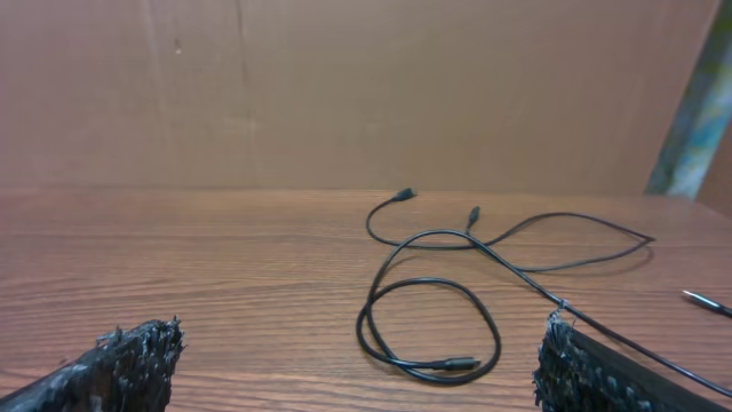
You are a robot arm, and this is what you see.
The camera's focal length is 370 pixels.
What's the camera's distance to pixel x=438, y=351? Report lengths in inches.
12.7 in
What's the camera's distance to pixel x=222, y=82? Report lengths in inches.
22.3 in
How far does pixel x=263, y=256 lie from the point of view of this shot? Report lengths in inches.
17.8 in
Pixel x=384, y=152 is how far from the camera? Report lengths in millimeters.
611 mm
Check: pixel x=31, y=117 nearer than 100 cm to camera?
yes
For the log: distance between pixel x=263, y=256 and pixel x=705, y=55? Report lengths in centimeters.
68.4 cm
